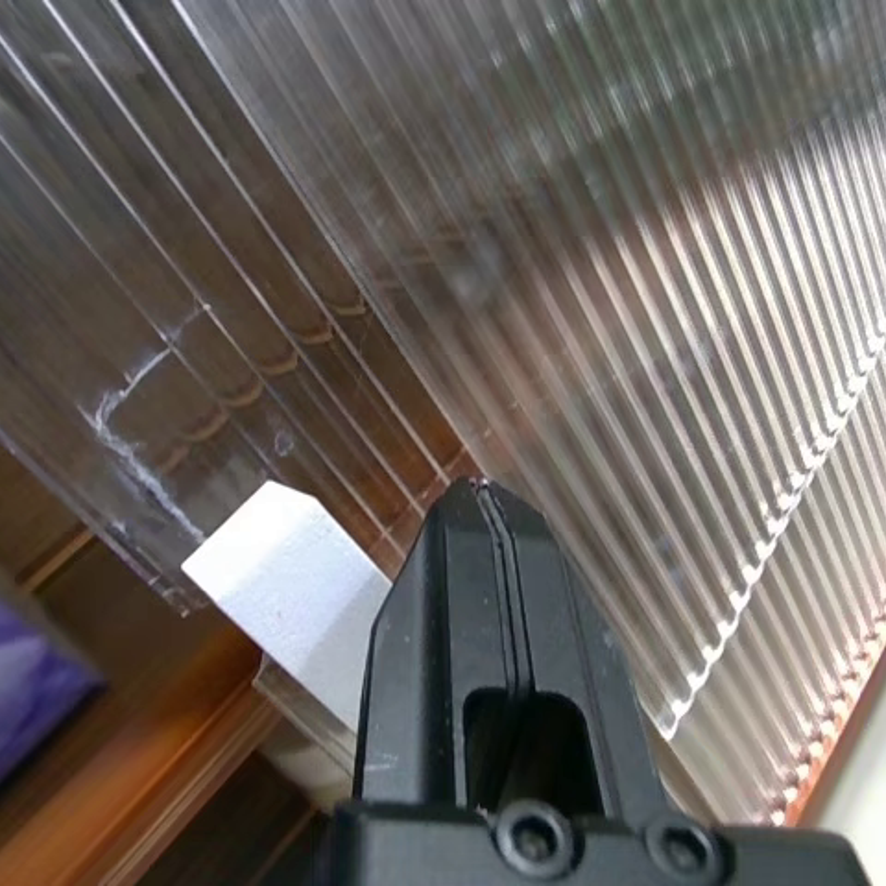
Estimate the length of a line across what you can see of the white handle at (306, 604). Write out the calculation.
Physical size ≈ 1.6 cm
Opposite edges: (263, 648), (363, 549)
Size in the image = sqrt((363 - 263)^2 + (648 - 549)^2) = 141 px
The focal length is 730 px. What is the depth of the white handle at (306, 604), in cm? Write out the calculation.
Depth = focal length * physical size / size in the image = 730 * 1.6 / 141 = 8.3 cm
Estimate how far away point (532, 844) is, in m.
0.057
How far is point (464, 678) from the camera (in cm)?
6.6
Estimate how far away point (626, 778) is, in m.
0.063
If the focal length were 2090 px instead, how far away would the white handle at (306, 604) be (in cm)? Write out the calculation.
Depth = focal length * physical size / size in the image = 2090 * 1.6 / 141 = 23.7 cm
